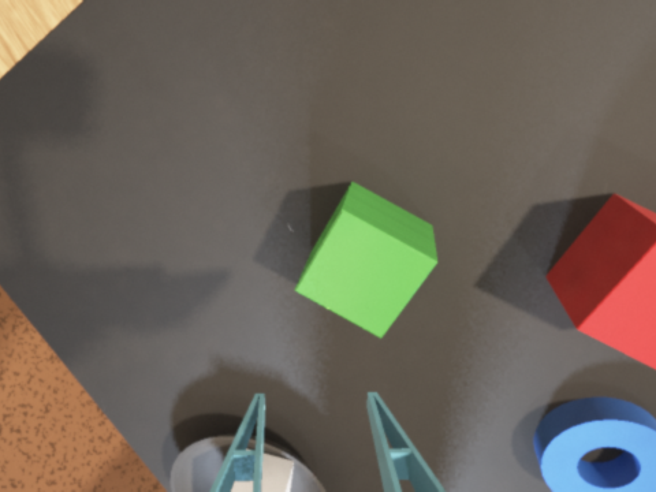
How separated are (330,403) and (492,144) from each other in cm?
19.5

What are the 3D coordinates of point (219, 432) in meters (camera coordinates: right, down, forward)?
(-0.082, 0.141, 0.354)

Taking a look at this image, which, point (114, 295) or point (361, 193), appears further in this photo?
point (114, 295)

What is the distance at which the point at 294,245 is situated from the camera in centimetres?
28.4

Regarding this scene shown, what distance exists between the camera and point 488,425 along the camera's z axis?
0.31 m

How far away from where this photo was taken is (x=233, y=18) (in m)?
0.24

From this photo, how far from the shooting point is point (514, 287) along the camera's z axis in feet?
0.90

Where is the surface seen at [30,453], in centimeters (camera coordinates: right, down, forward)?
(-31.9, 22.3, 48.3)

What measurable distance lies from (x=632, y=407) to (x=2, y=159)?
41.1 cm

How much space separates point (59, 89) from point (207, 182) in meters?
0.10

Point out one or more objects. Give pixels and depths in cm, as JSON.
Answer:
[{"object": "block", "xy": [368, 260], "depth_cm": 22.6}, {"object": "bowl", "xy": [209, 458], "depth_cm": 35.7}]

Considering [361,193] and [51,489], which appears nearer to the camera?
[361,193]

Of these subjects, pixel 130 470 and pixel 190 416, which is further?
pixel 130 470

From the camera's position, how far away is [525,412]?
12.00 inches

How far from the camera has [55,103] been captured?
0.27m

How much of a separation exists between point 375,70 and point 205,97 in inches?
3.64

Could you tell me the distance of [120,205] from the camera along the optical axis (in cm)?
29.1

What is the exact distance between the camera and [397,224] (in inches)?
9.37
